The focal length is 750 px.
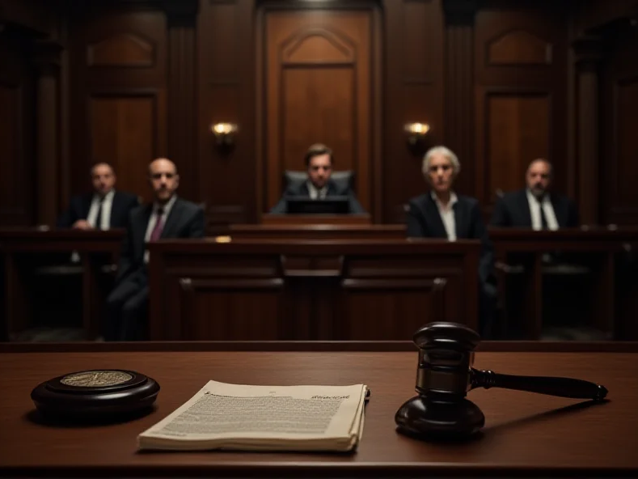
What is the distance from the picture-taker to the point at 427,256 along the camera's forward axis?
387 cm

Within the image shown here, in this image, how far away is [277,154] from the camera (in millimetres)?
8413

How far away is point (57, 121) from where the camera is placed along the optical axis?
27.4ft

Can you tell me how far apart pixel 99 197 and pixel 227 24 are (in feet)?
8.18

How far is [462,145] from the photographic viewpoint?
26.8 ft

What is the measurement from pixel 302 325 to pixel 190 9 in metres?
5.34

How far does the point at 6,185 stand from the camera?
802 cm

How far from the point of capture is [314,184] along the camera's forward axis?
267 inches

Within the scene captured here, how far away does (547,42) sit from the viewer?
8.31 m

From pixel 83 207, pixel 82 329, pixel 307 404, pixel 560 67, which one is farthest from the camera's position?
pixel 560 67

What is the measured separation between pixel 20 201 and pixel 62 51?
171 centimetres

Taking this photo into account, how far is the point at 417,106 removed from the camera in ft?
26.8

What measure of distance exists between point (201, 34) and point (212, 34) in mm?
114

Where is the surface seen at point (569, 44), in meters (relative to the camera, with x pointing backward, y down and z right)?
(-8.26, -2.15, 2.76)

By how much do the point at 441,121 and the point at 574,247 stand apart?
137 inches

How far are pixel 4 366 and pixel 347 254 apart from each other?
8.31 ft

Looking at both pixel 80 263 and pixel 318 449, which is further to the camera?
pixel 80 263

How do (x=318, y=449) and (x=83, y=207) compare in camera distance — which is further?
(x=83, y=207)

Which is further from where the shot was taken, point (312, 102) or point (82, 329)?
point (312, 102)

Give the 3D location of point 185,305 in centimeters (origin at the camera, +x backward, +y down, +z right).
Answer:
(-383, 34, -68)

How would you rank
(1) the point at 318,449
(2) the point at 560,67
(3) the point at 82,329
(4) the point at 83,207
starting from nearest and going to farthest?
(1) the point at 318,449 < (3) the point at 82,329 < (4) the point at 83,207 < (2) the point at 560,67

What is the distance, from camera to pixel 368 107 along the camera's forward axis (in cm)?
835

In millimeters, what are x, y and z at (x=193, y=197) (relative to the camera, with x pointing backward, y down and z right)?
(-8209, -456, -1373)
